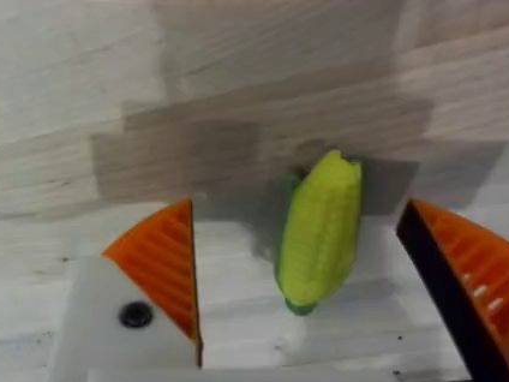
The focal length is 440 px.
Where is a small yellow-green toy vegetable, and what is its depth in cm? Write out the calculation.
Location: (317, 254)
Edges: (285, 226), (356, 239)
Apparent size = sqrt((356 - 285)**2 + (239 - 226)**2) = 72 px
Real size ~ 3.1 cm
Distance from the camera = focal length * real size / apparent size = 440 * 3.1 / 72 = 18.9 cm
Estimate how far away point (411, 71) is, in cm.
17.1
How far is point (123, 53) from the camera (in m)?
0.169
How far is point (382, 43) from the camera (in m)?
0.165
